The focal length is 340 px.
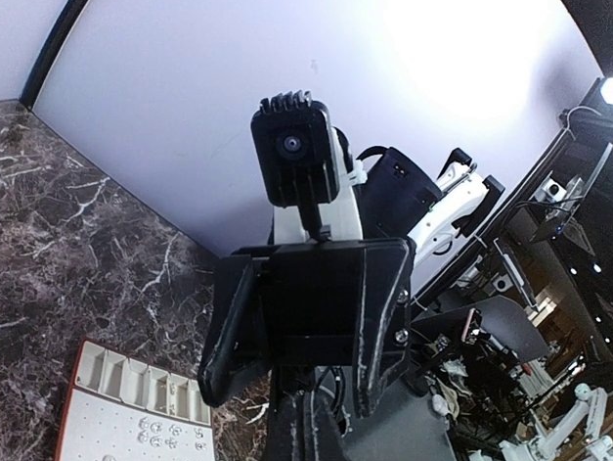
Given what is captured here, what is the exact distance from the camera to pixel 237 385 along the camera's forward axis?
130 millimetres

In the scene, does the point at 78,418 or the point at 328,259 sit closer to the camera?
the point at 328,259

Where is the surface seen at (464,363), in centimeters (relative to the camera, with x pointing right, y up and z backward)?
(172.5, -143.5, -317.8)

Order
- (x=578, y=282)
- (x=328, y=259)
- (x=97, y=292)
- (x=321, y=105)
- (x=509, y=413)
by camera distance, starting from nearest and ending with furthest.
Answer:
(x=321, y=105), (x=328, y=259), (x=97, y=292), (x=509, y=413), (x=578, y=282)

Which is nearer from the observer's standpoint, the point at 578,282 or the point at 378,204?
the point at 378,204

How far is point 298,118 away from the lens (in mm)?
147

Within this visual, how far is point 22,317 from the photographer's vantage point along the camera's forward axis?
0.25 m

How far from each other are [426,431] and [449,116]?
0.66 m

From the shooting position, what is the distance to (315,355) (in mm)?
177

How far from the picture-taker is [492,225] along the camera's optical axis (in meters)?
0.68

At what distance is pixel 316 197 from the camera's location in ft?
0.55

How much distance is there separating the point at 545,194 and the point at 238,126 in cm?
69.6

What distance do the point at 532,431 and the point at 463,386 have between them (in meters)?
1.25

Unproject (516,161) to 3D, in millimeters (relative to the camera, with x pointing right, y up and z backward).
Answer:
(466, 153, -635)

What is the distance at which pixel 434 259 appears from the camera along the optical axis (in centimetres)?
71.2

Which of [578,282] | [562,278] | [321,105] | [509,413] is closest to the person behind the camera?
[321,105]

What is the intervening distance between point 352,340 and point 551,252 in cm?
630.9

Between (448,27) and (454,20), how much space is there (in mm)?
23

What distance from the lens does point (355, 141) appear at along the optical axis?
0.62 meters

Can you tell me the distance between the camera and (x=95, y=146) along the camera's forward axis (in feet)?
1.99

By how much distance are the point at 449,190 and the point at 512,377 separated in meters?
3.88

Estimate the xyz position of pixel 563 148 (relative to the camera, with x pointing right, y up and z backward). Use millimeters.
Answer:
(602, 191, -611)

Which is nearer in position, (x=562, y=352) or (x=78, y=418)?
(x=78, y=418)
